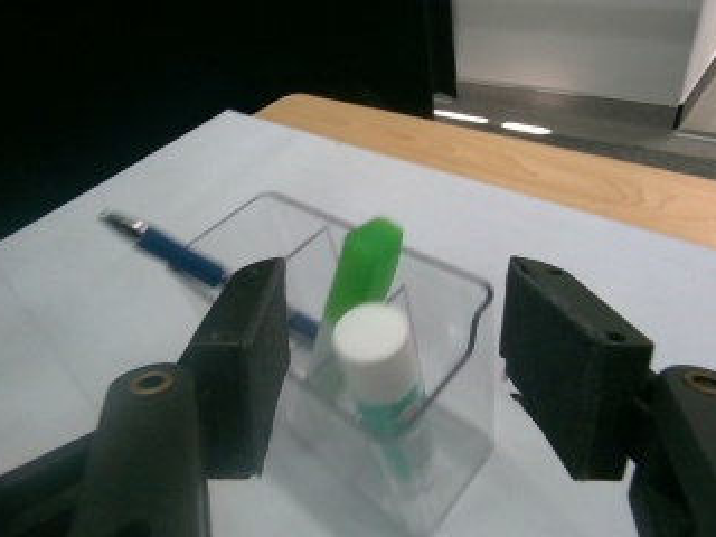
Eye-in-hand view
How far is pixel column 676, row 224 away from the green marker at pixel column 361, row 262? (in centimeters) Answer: 26.8cm
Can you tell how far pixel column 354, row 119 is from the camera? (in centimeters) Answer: 54.7cm
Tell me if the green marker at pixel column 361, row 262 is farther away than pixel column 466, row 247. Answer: no
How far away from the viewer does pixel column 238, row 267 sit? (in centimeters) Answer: 23.4cm
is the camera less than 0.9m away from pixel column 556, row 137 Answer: no
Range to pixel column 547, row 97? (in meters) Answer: 1.669m
